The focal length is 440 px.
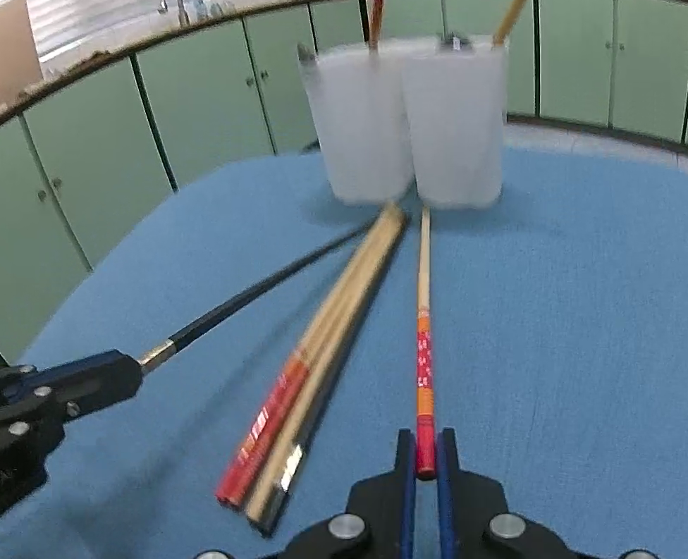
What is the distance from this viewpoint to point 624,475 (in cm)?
13.1

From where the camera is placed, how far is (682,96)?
4.363ft

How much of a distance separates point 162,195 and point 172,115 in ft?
0.943

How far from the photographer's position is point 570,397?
168 millimetres

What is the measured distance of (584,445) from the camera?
14.8cm

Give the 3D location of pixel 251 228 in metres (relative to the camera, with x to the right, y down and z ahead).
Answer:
(-0.079, -0.044, 0.363)

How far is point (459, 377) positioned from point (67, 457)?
23.3 cm

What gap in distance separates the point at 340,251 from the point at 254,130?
5.121 feet

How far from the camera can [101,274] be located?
382 millimetres

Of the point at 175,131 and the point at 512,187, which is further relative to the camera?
the point at 175,131

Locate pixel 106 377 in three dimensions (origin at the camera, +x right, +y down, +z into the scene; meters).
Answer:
(-0.097, 0.035, 0.152)

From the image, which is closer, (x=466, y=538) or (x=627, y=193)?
(x=466, y=538)

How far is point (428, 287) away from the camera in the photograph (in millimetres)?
229

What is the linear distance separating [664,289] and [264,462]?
9.49 inches

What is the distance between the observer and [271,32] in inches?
63.44

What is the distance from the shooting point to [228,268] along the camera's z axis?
1.049ft
